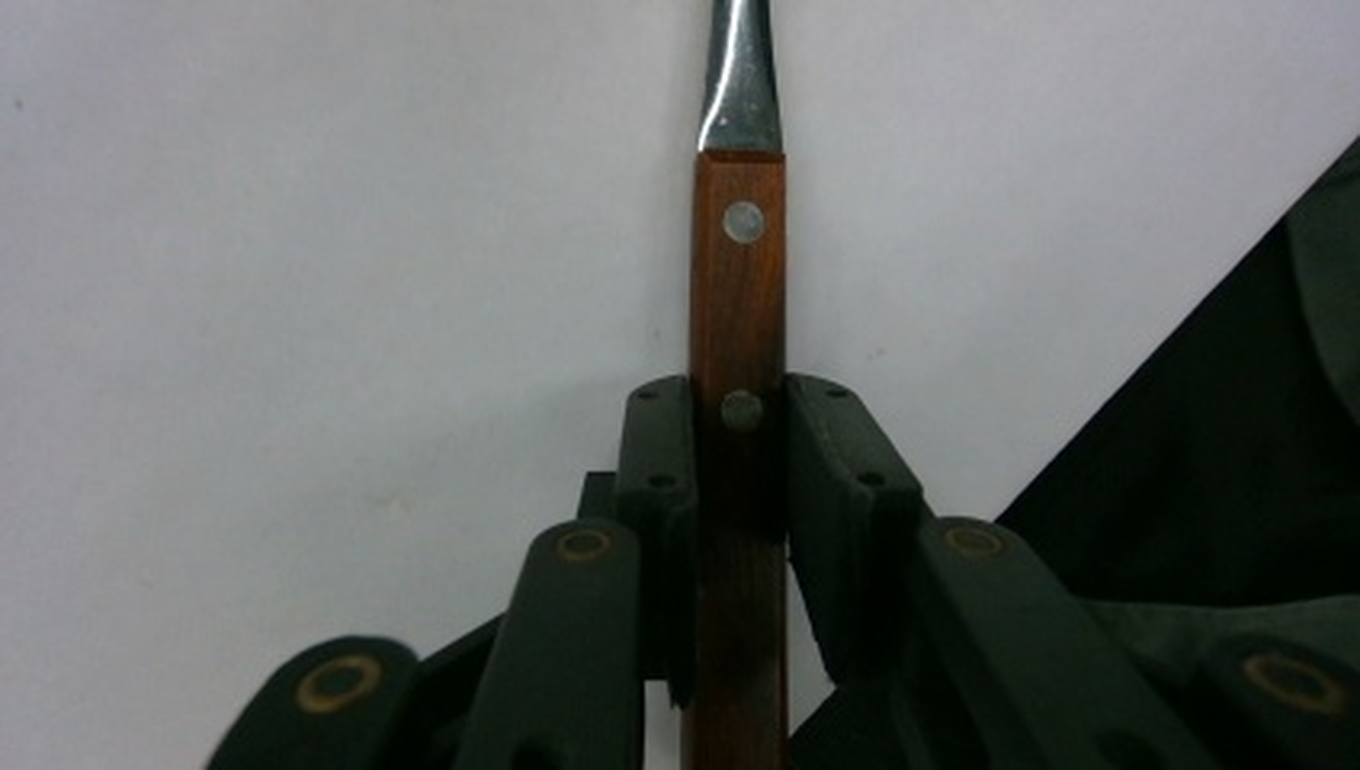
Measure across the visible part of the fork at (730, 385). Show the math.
Real span: about 1.2 cm
Endpoints: (691, 385), (781, 385)
Span in the image = 781 - 691 = 90 px
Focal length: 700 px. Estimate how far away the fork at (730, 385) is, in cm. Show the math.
Distance from the camera = focal length * real span / span in the image = 700 * 1.2 / 90 = 9.3 cm
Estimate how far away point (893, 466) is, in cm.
7.4
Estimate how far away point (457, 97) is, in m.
0.105
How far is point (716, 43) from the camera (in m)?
0.096
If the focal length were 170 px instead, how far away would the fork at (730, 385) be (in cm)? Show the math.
Distance from the camera = focal length * real span / span in the image = 170 * 1.2 / 90 = 2.3 cm
